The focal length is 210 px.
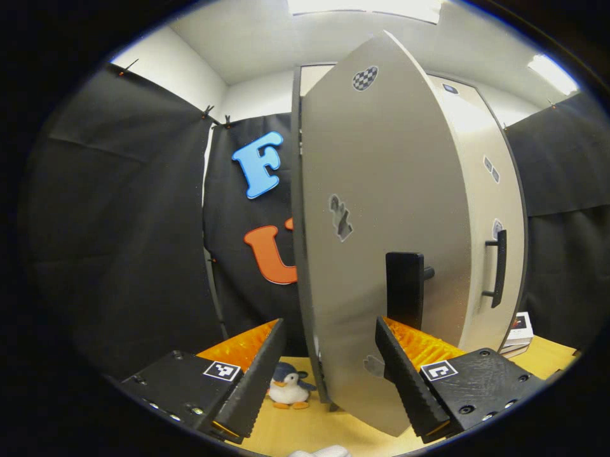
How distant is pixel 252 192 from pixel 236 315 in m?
0.71

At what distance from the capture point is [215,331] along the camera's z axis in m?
0.82

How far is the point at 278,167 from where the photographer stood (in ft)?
3.08

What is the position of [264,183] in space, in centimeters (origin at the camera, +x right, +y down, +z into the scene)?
(-20.1, -24.7, 94.4)

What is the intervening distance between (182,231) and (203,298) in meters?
0.35

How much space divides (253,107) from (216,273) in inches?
50.40

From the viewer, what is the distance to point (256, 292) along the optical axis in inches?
36.33

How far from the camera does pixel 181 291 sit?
691 mm

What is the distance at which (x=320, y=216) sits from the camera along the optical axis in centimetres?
29.1

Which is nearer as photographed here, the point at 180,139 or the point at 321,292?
the point at 321,292

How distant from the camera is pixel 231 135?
958 mm

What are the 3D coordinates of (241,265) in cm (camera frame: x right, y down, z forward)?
(-30.7, 19.9, 92.9)

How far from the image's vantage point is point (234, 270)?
3.049 ft

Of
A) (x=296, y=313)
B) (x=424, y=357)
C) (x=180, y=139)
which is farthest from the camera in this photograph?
(x=296, y=313)

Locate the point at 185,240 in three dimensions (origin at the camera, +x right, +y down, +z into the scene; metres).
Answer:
(-0.517, 0.055, 0.767)

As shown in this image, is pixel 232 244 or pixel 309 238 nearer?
pixel 309 238

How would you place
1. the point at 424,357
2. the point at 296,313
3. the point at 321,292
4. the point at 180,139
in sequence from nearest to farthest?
the point at 424,357, the point at 321,292, the point at 180,139, the point at 296,313

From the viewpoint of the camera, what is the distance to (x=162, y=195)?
644 mm

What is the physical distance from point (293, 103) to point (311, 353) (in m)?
0.56

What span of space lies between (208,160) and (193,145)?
0.15m

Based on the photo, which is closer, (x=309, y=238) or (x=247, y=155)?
(x=309, y=238)

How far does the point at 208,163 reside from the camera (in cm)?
93.3

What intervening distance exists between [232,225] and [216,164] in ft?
1.24
